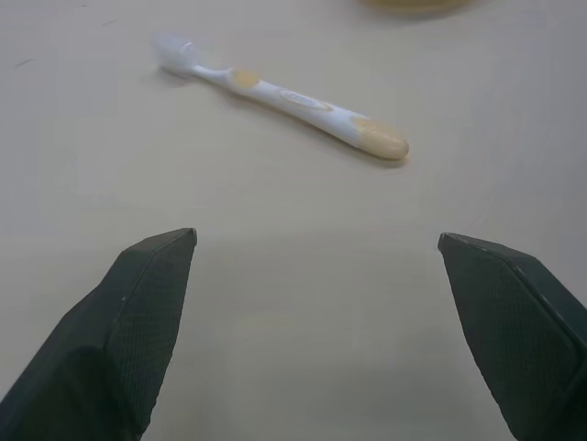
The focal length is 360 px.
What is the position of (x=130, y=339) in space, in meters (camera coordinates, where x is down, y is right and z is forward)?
(0.020, -0.028, 0.063)

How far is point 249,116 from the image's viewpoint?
0.566 feet

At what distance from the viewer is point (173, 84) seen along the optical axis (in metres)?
0.19

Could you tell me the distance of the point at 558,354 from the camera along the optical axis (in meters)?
0.06

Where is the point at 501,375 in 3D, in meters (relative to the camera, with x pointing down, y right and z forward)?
(0.031, 0.041, 0.071)

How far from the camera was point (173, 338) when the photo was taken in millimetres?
82

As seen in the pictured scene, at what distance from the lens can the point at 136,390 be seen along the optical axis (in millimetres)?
64

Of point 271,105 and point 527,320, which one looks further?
point 271,105

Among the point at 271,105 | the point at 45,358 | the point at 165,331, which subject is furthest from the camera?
the point at 271,105

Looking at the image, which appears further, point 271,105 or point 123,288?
point 271,105

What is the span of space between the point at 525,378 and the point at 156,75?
0.21 metres

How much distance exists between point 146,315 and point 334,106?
0.12 meters

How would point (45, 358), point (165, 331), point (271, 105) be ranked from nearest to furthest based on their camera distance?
point (45, 358) < point (165, 331) < point (271, 105)

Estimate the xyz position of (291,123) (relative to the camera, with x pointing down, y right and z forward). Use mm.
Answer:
(-45, -1, 166)

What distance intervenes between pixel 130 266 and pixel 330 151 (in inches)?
4.16

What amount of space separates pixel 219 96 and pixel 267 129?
36 millimetres

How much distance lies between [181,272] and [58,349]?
0.04m

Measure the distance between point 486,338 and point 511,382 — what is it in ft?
0.03

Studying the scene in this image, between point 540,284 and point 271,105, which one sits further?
point 271,105

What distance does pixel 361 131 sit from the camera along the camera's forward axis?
14.6 cm

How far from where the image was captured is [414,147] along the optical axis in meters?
0.15

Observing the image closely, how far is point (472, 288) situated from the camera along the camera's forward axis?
0.08m

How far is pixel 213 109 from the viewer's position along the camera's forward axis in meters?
0.18
